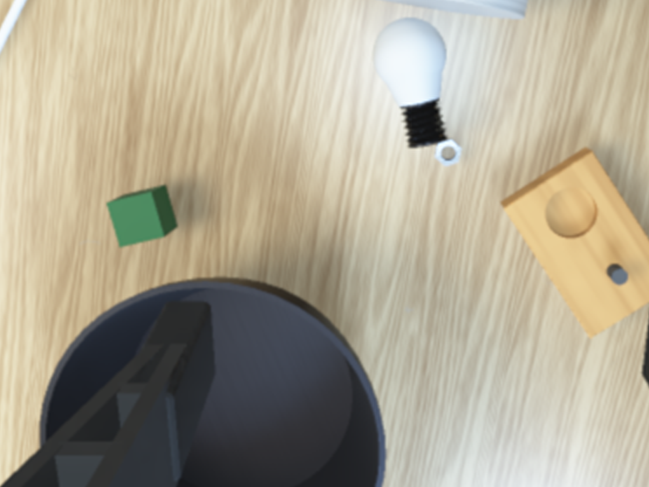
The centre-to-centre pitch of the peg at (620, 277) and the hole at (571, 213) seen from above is 30 millimetres.
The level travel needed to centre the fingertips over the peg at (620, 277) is 87 millimetres.
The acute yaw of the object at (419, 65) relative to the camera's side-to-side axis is 77 degrees.
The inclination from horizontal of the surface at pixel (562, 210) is 0 degrees.
